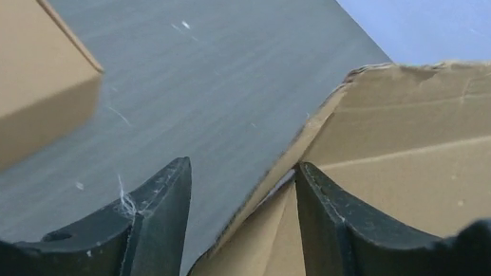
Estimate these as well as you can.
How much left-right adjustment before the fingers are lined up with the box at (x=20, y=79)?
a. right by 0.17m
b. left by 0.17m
b. left by 0.17m
